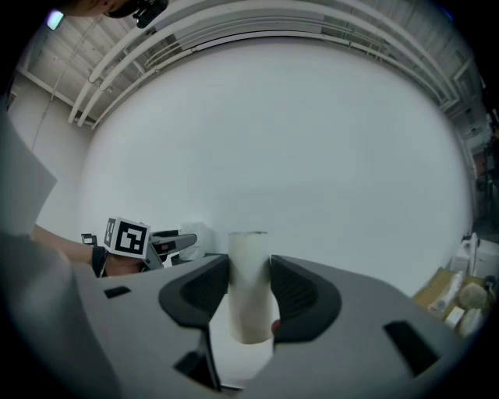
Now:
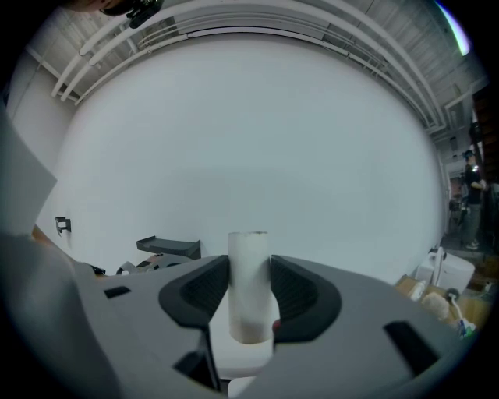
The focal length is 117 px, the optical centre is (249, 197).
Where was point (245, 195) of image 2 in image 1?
[284, 200]
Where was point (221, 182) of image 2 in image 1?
[258, 188]
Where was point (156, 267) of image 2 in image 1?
hidden
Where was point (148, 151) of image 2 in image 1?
[175, 164]
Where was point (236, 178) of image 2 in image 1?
[273, 182]
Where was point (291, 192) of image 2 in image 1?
[331, 192]
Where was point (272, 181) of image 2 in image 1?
[310, 182]
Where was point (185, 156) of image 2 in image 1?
[215, 165]
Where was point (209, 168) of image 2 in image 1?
[243, 175]
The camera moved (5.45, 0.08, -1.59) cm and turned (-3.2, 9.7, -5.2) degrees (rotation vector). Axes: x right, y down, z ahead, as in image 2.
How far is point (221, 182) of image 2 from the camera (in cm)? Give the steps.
In image 1: (258, 188)
Lens distortion: small
Without the rotation = (258, 188) rotated by (3.2, -9.7, 5.2) degrees = (239, 181)
Shift in x = 239 - 221 = 18 px
Pixels from centre = 239 - 249 = -10 px
Depth = (focal length · move right - pixels from centre · move ahead) / shift = (117 · 5.45 - (-10) · (-1.59)) / 18 = (637.65 - 15.9) / 18 = 621.75 / 18 = 34.5 cm
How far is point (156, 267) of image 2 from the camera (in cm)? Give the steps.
In image 1: hidden, so can't triangulate
Estimated depth ≈ 15.9 cm
